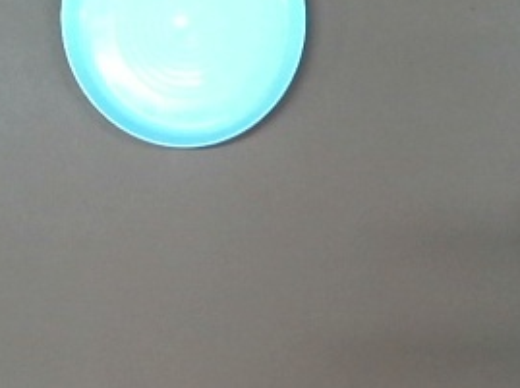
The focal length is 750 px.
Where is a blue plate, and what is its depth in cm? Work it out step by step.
Pixel: (186, 20)
Edge pixels: (62, 19), (304, 19)
Apparent span = 304 − 62 = 242 px
Actual span ≈ 18.2 cm
Depth = focal length × actual span / apparent span = 750 × 18.2 / 242 = 56.4 cm
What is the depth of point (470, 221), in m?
0.603
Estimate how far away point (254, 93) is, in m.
0.576
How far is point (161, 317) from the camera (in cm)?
62.9
